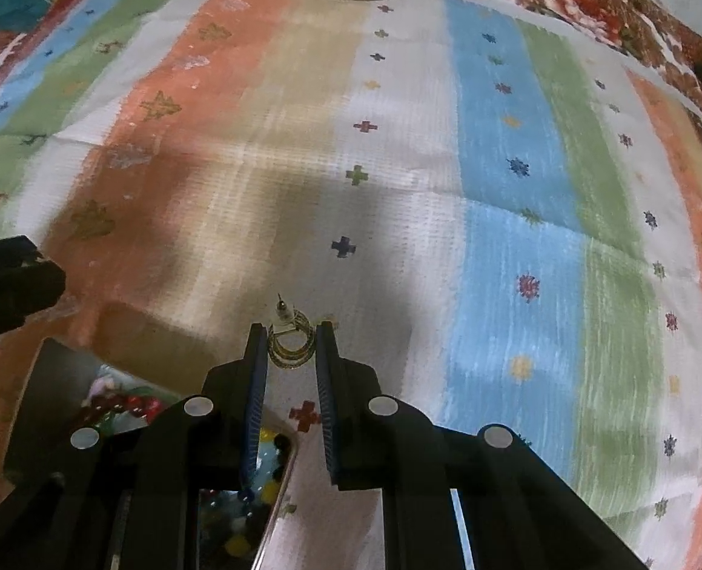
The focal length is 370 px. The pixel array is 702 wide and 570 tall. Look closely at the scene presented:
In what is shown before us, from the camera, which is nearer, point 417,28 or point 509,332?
point 509,332

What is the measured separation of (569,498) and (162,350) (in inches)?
8.92

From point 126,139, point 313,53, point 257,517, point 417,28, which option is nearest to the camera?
point 257,517

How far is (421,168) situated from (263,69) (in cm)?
18.6

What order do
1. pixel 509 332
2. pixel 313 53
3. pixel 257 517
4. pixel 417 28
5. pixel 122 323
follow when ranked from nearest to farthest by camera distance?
pixel 257 517, pixel 122 323, pixel 509 332, pixel 313 53, pixel 417 28

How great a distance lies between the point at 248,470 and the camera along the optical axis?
0.232 feet

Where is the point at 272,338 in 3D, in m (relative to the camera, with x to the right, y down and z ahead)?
(-0.026, 0.018, 0.123)

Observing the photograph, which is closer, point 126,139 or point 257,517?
point 257,517

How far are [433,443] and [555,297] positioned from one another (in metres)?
0.231

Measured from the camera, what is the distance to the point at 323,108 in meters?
0.299

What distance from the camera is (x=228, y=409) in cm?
8.1

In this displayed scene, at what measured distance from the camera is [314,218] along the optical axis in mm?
259

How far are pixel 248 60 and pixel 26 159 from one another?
25.3cm

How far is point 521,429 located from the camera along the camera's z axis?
21.8 centimetres

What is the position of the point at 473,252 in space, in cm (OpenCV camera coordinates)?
(8.9, -2.1, 25.8)

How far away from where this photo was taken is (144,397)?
0.192 metres

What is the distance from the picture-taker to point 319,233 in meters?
0.256

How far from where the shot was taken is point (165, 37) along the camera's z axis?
12.87 inches

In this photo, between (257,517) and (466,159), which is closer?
(257,517)

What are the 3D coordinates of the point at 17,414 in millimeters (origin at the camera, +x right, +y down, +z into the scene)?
(-165, 74, 125)

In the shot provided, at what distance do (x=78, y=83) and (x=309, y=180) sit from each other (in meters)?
0.310

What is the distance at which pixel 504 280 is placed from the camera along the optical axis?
0.834 ft

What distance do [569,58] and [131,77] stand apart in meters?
0.583
